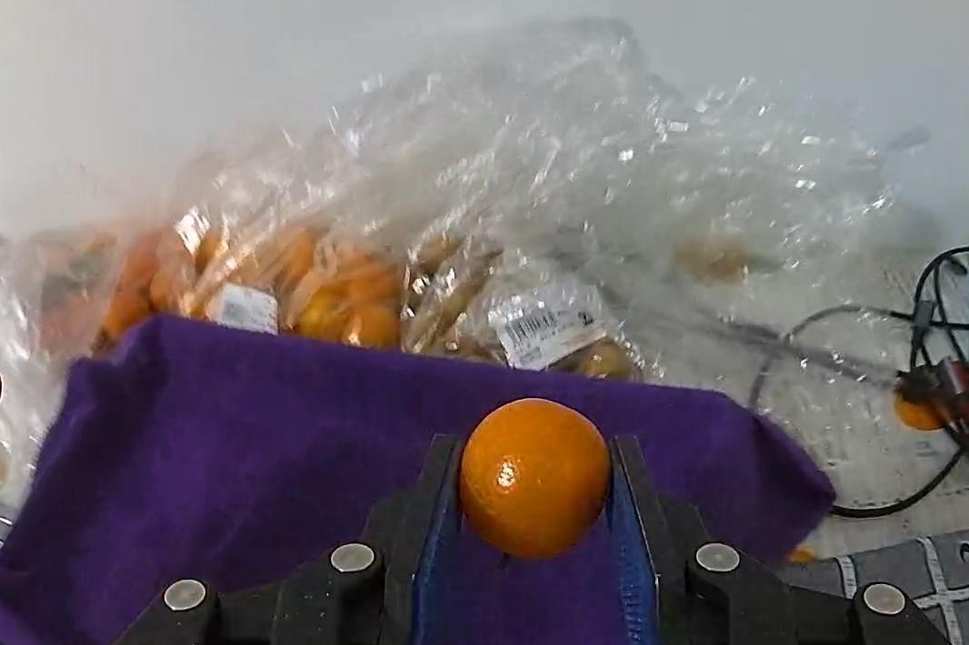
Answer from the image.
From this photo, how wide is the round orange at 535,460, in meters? 0.029
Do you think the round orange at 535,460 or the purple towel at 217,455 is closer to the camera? round orange
